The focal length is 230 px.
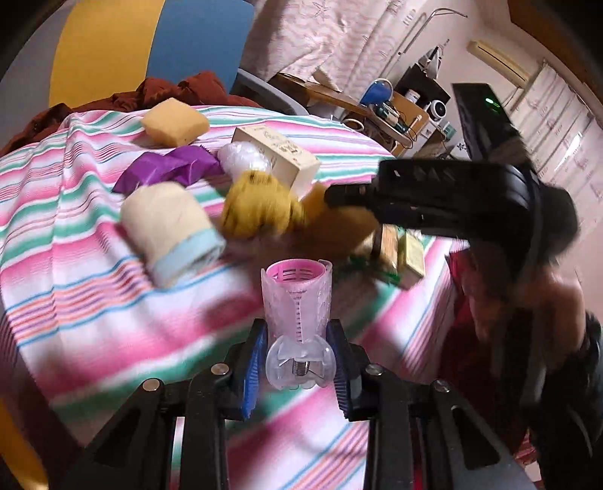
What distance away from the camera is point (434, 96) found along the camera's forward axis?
1.58 meters

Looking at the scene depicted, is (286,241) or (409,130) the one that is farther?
(409,130)

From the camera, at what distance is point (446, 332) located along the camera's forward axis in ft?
0.76

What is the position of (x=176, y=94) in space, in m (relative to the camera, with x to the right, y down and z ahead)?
(-0.239, -0.337, 0.325)

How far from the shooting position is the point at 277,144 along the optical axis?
232 mm

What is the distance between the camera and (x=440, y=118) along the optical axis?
5.542 feet

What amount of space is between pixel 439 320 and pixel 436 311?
0.044 feet

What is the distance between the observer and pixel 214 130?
28.8 cm

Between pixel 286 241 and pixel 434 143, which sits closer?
pixel 286 241

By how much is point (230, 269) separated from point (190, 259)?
0.04 metres

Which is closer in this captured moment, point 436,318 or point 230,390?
point 230,390

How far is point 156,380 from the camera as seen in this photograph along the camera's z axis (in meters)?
0.07

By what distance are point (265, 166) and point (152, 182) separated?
0.11 meters

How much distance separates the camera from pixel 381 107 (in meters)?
1.37

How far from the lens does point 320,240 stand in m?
0.21

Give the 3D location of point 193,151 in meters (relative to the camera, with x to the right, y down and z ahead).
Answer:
(-0.105, -0.115, 0.201)

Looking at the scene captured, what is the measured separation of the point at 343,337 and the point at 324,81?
1.35 m

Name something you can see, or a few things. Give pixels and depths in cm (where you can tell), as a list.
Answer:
- cream roll (170, 230): 12.9 cm
- clear cup (298, 302)
- striped cloth (94, 287)
